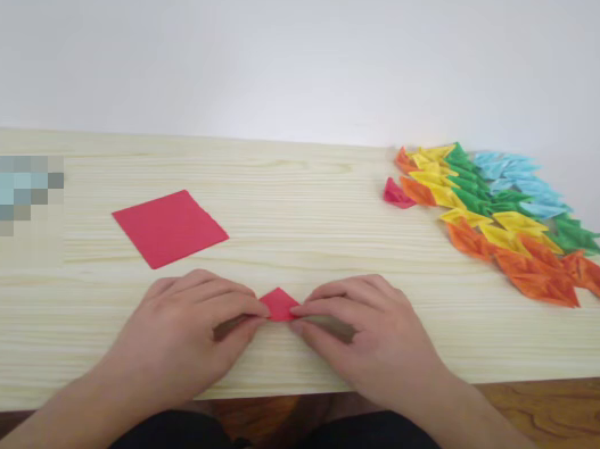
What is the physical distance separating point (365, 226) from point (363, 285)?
128 mm

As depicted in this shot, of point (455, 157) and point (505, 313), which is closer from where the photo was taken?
point (505, 313)

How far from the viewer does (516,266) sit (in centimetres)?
42.0

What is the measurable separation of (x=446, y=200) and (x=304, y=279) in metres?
0.235

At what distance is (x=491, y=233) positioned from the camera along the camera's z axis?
0.441 meters

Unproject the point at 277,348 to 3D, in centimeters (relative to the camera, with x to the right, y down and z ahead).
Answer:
(-2.0, 14.0, 32.4)

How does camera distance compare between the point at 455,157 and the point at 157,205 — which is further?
the point at 455,157

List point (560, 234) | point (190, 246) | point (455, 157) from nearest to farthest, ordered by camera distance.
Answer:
point (190, 246), point (560, 234), point (455, 157)

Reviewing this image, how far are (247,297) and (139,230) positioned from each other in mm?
160

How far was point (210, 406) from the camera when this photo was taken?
47.6 centimetres

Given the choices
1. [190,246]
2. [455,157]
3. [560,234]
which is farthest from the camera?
[455,157]

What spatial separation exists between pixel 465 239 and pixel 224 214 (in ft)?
0.928

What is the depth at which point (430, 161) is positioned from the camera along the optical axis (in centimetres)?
50.6

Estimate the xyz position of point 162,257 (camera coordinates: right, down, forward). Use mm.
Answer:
(-137, 42, 365)

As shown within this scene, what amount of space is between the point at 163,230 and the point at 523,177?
0.499m

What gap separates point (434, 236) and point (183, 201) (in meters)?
0.300

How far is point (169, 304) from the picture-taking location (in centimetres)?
27.4

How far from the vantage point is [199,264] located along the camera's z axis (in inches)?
14.38

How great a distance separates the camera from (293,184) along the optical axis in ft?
1.501

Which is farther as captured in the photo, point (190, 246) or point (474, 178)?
point (474, 178)

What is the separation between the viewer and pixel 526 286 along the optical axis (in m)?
0.403

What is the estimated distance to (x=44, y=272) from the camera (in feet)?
1.101

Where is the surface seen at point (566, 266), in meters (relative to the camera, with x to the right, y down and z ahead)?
(0.305, 0.062, 0.420)
